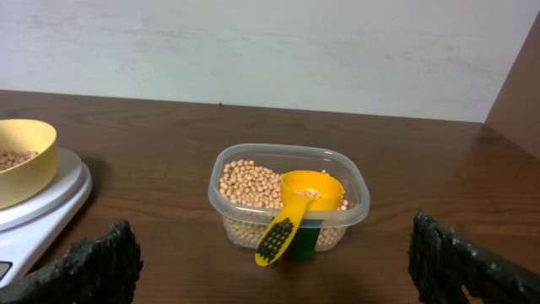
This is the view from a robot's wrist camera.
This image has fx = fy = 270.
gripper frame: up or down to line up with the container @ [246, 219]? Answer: down
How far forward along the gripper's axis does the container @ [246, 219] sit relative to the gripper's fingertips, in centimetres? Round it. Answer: 12
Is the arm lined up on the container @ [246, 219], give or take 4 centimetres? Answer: No.
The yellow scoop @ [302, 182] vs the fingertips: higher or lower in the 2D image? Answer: Higher.
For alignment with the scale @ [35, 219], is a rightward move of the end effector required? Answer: No.
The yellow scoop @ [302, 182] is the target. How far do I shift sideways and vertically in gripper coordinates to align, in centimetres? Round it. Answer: right: 4, down: 9
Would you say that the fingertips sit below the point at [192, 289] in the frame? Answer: No.
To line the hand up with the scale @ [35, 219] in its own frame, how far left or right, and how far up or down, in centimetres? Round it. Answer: left: 23, down: 10
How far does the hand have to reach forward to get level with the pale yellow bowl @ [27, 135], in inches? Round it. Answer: 8
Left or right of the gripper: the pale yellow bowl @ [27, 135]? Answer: left
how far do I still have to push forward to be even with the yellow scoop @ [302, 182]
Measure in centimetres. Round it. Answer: 20
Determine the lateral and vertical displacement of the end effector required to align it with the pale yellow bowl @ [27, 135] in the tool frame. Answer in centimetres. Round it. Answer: left: 27, down: 4
